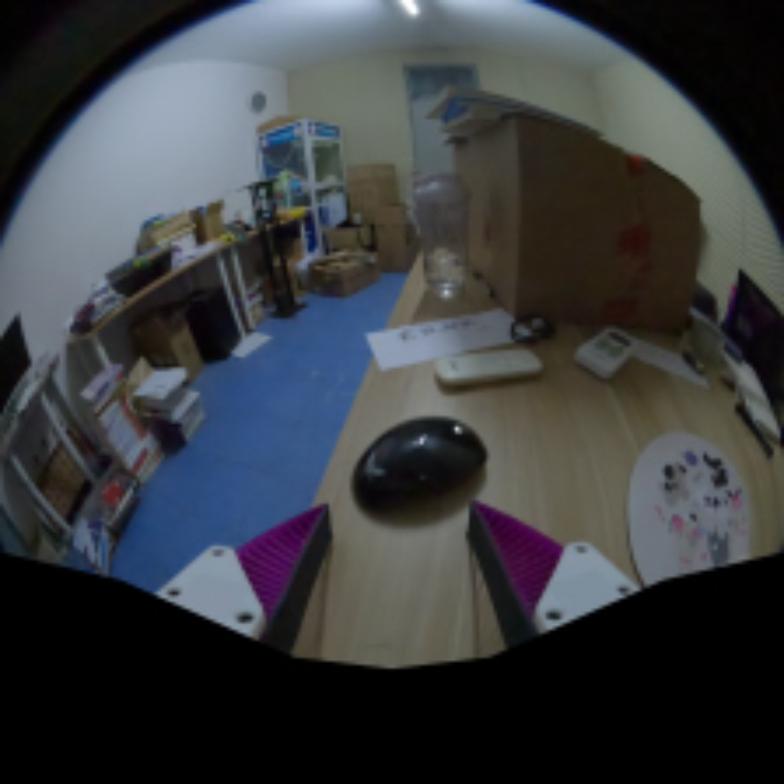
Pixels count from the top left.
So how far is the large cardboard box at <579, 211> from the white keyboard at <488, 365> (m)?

about 0.263 m

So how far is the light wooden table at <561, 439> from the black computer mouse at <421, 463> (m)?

about 0.138 m

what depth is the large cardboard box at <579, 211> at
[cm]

about 30.1 cm

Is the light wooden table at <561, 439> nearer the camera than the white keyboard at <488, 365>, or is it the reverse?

the light wooden table

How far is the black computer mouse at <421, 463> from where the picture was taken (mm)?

about 209 mm

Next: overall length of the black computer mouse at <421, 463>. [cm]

about 9.3 cm

